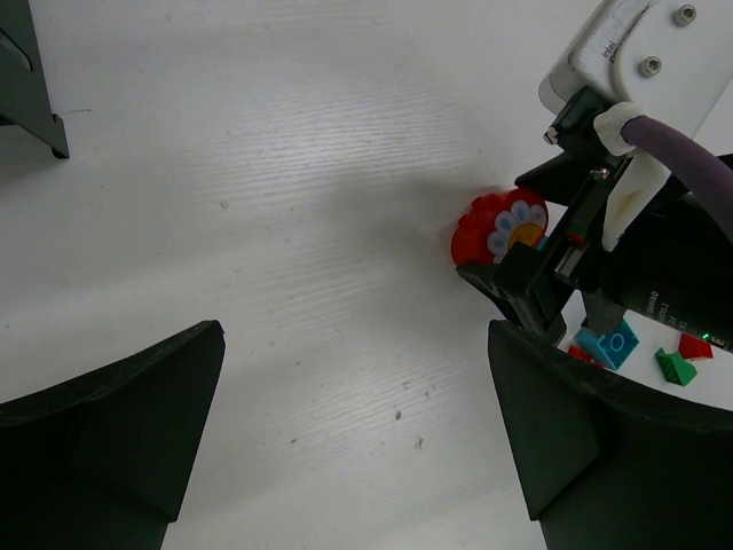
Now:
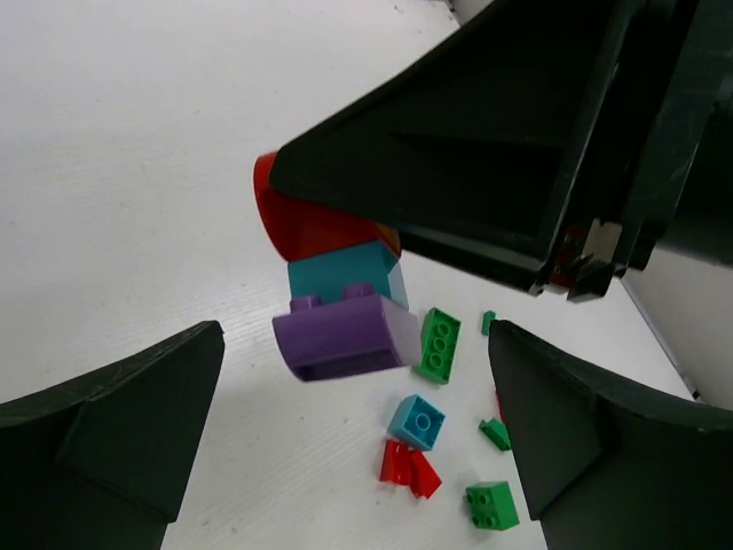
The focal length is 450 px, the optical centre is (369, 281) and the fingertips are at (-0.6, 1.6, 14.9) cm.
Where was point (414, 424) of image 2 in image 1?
[608, 343]
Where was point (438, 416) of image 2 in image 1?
[632, 340]
